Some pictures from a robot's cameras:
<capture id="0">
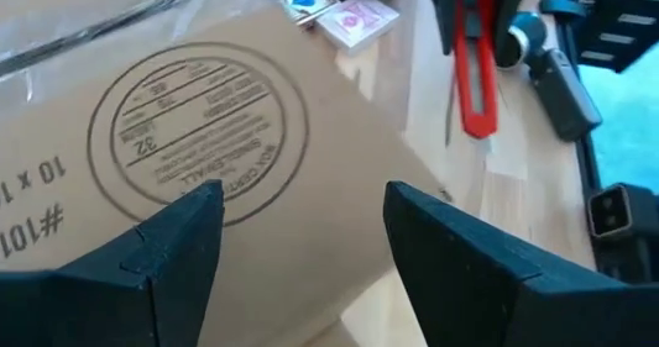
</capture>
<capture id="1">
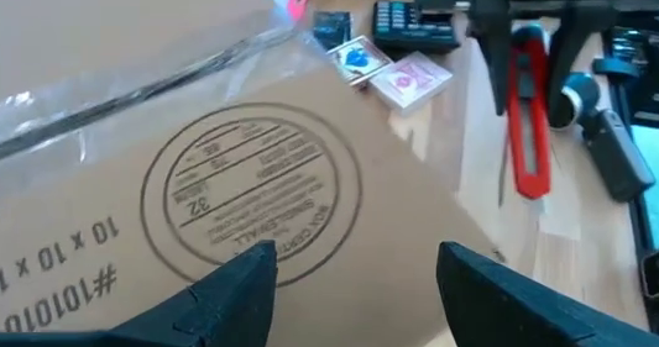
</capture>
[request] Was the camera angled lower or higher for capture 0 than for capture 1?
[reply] lower
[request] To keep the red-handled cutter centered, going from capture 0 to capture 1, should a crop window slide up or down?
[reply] down
